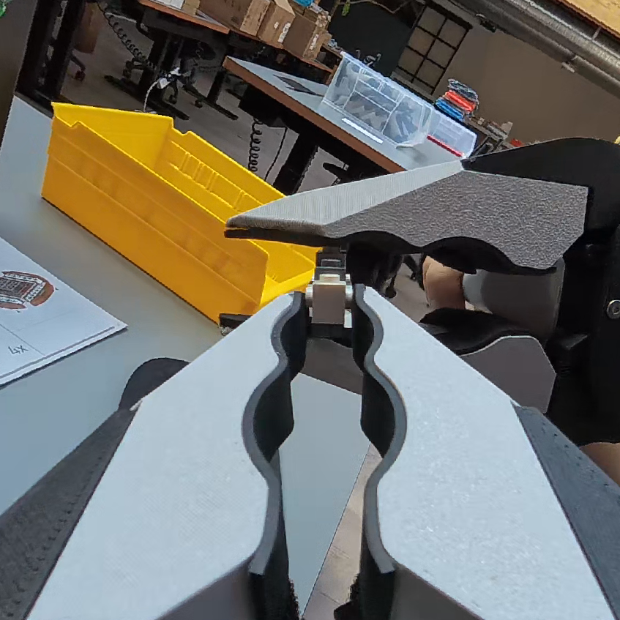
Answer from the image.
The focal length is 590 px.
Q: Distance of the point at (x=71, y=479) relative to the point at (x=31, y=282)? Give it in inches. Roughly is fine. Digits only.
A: 20
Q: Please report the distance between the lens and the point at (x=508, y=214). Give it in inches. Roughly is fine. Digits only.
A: 6
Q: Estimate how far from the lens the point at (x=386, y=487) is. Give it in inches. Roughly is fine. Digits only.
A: 3
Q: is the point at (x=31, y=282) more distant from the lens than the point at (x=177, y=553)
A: Yes.
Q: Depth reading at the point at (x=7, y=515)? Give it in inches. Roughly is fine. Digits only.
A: 3
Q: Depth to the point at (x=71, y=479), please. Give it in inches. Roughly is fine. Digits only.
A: 3
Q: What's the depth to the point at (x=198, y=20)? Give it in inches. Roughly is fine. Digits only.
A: 148
